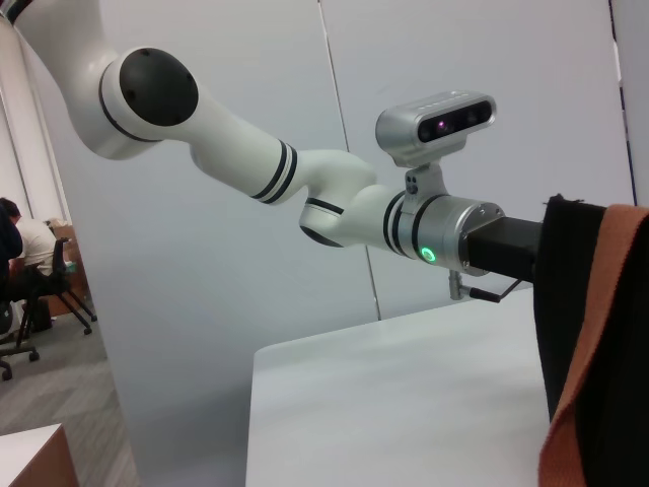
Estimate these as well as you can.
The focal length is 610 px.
Operator: In this photo, does the orange strap at pixel x=581, y=370 lie less than 20cm from the point the shot was taken from?
Robot: no
Operator: What's the distance from my viewpoint to pixel x=96, y=439?
Robot: 247.9cm
Operator: Need depth of pixel x=610, y=213 from the camera.
Robot: 25.2cm
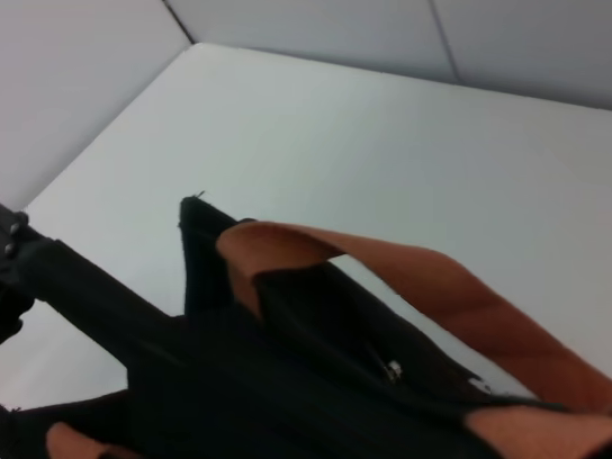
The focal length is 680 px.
Operator: In this photo, does pixel x=74, y=398 lie less than 20cm from the point the shot was taken from?
Robot: no
Operator: What's the distance from my viewpoint to pixel x=483, y=0?
Robot: 47.2cm
Operator: Need depth of pixel x=60, y=348 from the camera.
Robot: 59.7cm
